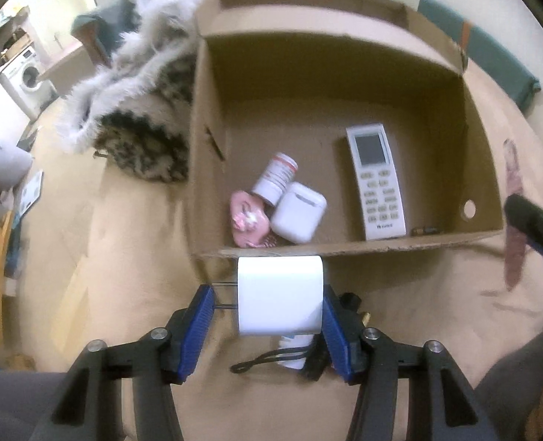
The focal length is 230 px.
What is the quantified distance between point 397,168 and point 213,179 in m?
0.20

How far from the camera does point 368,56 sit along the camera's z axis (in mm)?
156

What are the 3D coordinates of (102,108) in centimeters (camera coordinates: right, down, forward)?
(-19.5, -13.3, 18.9)

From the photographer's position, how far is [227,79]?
0.19 meters

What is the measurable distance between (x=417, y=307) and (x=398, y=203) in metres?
0.11

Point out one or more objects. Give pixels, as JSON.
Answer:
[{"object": "cardboard box", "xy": [208, 154]}]

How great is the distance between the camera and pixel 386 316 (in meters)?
0.18

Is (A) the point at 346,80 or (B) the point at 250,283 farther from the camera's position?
(A) the point at 346,80

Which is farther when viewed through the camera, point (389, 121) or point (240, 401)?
point (389, 121)

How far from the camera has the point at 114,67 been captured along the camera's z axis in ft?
0.74

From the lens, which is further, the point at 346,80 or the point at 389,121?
the point at 389,121

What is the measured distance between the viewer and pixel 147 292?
0.19 m

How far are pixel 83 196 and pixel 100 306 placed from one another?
36.46 inches

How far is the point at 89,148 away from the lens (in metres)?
0.22

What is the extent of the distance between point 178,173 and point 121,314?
0.531 feet

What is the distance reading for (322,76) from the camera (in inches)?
7.56

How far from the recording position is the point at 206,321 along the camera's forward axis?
0.10 meters

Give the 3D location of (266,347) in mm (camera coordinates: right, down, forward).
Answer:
(-3, 108, 174)
